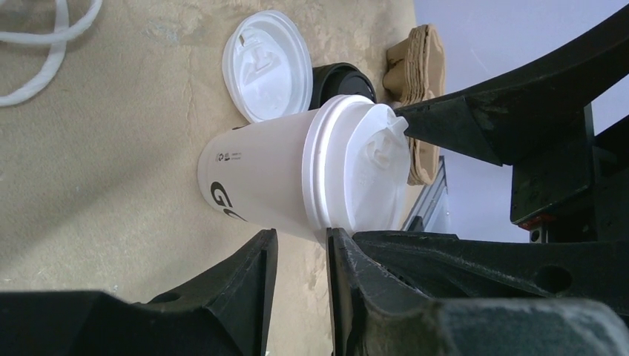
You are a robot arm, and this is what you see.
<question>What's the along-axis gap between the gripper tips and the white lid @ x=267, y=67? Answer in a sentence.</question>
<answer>To be level with the white lid @ x=267, y=67, the gripper must still advance 6.2in.</answer>
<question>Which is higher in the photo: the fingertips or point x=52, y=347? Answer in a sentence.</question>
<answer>In the photo, the fingertips appear higher than point x=52, y=347.</answer>
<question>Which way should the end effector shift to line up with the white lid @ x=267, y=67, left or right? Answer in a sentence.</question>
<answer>Relative to the gripper, the white lid @ x=267, y=67 is on the left.</answer>
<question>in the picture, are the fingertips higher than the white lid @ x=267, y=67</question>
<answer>No.</answer>
